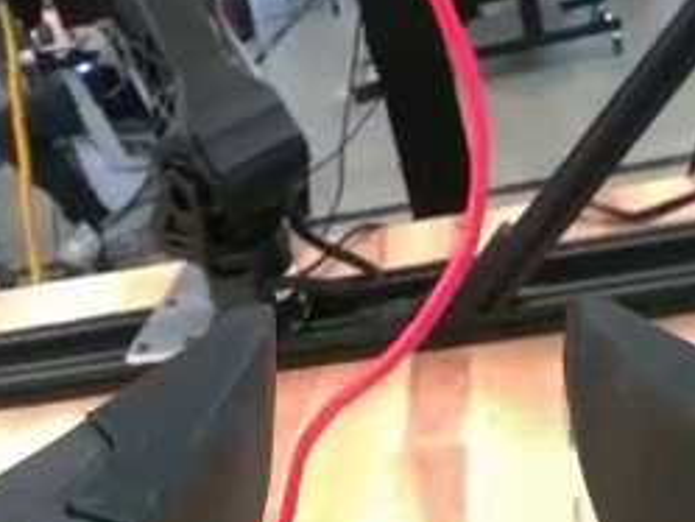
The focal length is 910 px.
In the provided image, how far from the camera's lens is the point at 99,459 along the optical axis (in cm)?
6.6

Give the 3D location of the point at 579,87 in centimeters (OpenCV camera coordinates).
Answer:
(78.0, -58.5, 300.0)

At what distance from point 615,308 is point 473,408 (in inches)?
15.26

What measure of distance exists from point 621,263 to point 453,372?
0.412 feet

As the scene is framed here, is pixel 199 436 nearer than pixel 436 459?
Yes

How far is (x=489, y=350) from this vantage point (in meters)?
0.522

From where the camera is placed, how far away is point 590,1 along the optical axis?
3604mm

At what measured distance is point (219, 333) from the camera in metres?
0.093

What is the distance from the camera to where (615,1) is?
12.249 ft

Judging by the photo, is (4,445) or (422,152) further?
(422,152)

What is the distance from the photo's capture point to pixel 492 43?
3.499 metres

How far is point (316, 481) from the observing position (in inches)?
18.06

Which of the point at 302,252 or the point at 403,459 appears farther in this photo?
the point at 302,252

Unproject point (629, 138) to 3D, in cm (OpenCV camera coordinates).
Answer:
(14.6, -6.4, 46.3)

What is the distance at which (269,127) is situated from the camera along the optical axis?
515 millimetres

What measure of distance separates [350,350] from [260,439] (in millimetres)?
453

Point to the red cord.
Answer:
(473, 168)

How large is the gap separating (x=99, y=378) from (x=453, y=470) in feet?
0.823
